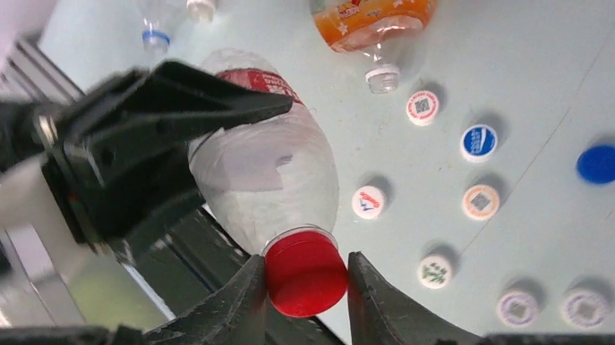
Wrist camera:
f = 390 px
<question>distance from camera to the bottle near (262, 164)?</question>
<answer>About 18.6 cm</answer>
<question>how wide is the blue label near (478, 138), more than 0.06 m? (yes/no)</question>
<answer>No</answer>
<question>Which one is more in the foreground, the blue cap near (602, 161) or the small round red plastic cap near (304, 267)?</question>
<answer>The small round red plastic cap</answer>
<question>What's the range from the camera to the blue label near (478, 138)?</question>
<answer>About 32.0 cm</answer>
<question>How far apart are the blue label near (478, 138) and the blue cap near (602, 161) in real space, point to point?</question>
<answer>About 9.1 cm</answer>
